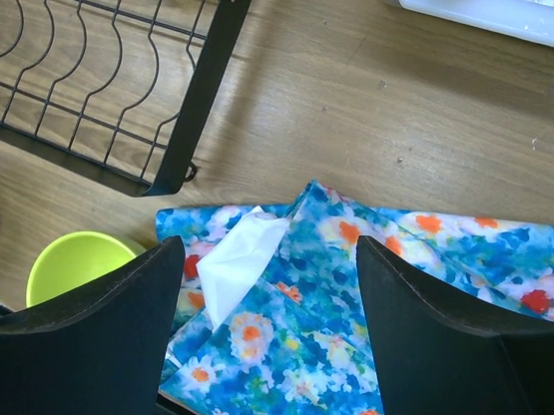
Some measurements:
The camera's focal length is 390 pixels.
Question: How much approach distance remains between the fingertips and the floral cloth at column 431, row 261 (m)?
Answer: about 0.063 m

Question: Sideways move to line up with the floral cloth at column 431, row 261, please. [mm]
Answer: right by 114 mm

